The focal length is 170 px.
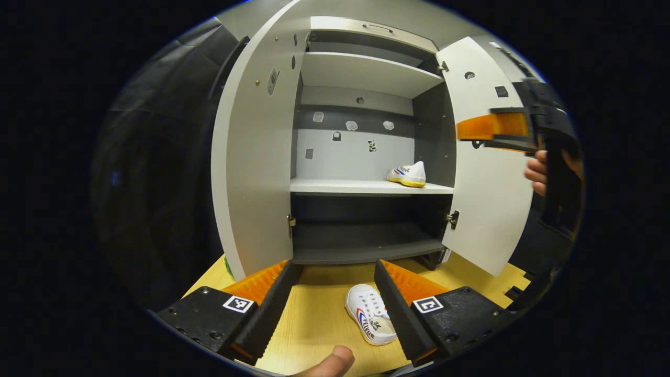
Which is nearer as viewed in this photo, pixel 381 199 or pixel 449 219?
pixel 449 219

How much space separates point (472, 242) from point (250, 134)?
0.53 meters

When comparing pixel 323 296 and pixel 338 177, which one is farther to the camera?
pixel 338 177

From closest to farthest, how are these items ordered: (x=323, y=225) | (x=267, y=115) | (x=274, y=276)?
(x=274, y=276) < (x=267, y=115) < (x=323, y=225)

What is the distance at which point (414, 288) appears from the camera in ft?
0.29

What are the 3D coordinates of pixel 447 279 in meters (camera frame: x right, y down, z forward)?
(0.372, 0.329, 0.378)

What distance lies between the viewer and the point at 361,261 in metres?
0.37

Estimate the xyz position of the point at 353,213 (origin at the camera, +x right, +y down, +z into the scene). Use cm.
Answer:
(7.5, 10.1, 65.8)

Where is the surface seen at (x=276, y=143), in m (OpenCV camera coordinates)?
(-0.092, -0.085, 0.243)

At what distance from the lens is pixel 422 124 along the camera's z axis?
595 mm

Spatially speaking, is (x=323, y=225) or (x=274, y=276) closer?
(x=274, y=276)

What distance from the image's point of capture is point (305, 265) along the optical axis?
1.645ft

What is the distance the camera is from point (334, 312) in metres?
0.30

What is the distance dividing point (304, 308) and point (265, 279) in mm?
318

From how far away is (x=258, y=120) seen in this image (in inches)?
6.18

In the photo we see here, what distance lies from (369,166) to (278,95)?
54.3 cm

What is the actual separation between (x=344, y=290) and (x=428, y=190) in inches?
15.32

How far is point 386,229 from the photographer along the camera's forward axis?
21.68 inches

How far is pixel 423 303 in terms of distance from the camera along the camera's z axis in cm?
6.3

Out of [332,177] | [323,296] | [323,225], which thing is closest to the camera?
[323,296]

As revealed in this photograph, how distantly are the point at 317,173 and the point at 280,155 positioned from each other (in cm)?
41.3

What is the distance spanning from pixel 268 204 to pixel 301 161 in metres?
0.48

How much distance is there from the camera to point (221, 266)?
0.41 metres
